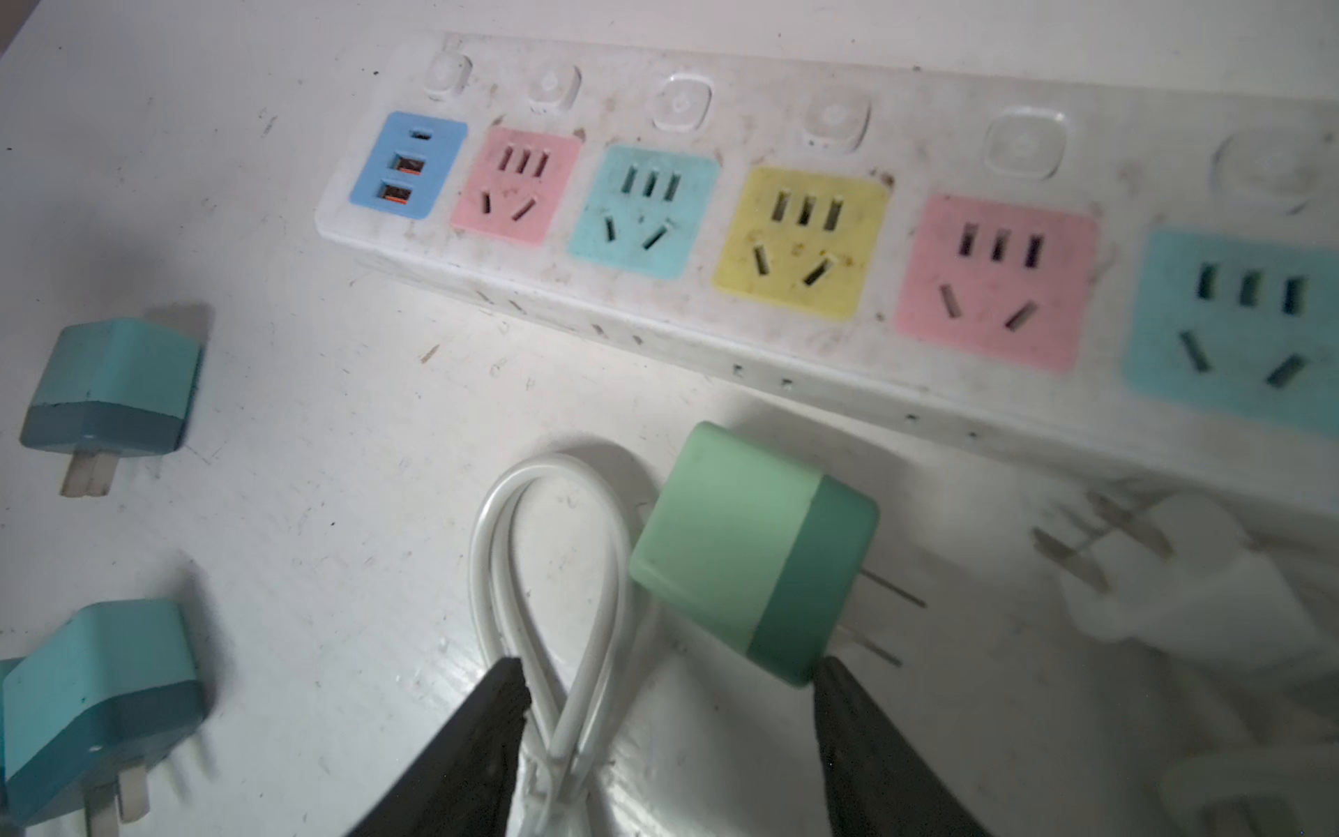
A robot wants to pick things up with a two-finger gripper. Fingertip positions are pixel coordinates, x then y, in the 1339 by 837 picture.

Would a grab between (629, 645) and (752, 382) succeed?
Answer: No

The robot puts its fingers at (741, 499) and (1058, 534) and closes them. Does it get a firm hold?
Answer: No

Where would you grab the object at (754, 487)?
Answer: [[643, 478], [884, 617]]

